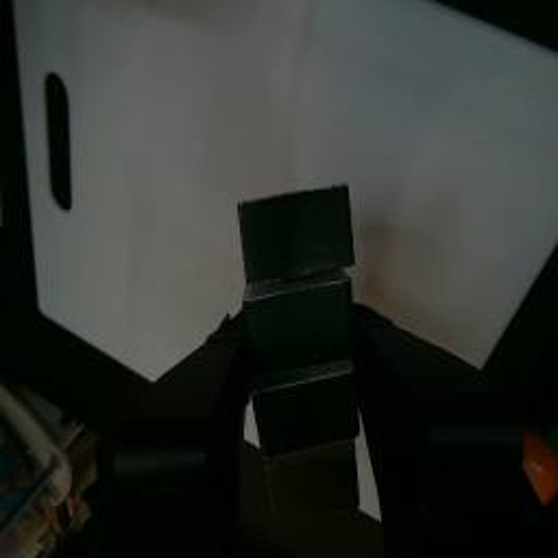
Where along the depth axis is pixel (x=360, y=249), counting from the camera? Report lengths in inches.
9.1 in.

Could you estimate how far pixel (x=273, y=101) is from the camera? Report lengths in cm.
21.9 cm.

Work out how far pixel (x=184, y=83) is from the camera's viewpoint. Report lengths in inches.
9.2 in.

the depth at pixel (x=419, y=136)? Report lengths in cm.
19.7 cm.

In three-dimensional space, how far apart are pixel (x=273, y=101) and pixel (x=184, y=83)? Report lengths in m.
0.066 m.

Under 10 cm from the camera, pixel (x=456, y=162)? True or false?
False.

